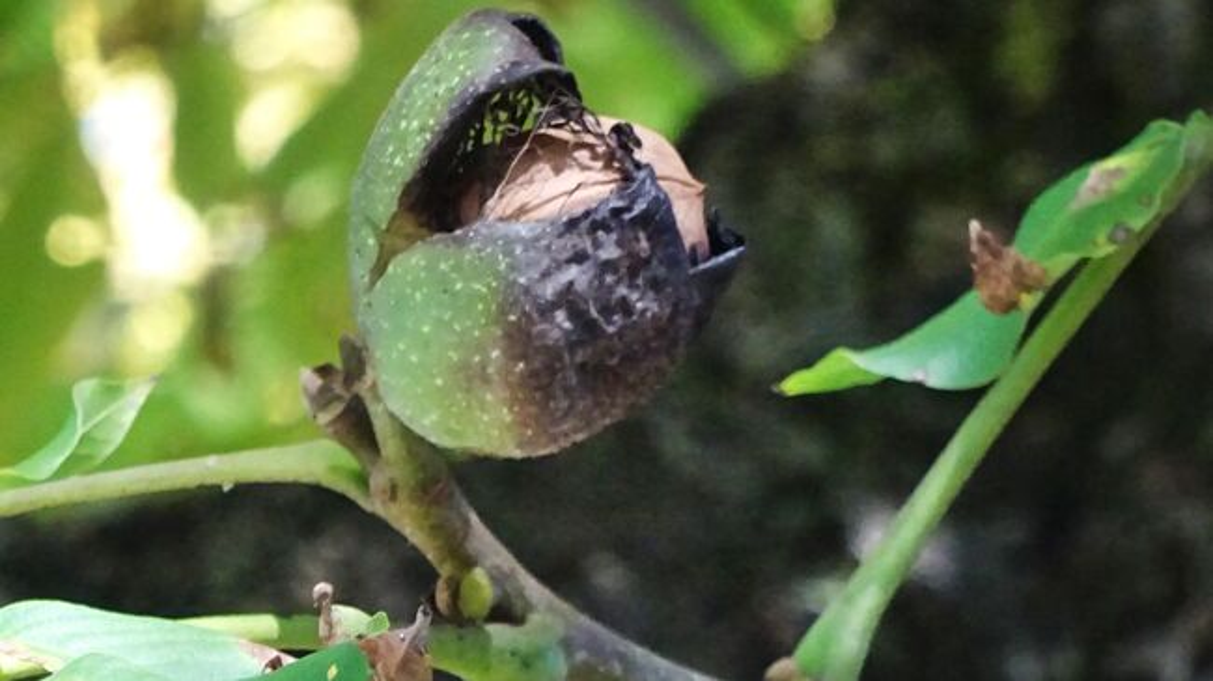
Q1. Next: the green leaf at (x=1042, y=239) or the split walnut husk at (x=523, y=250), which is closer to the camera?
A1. the split walnut husk

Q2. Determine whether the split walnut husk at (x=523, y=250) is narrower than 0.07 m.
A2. yes

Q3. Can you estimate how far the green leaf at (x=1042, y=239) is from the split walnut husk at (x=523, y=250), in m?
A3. 0.090 m

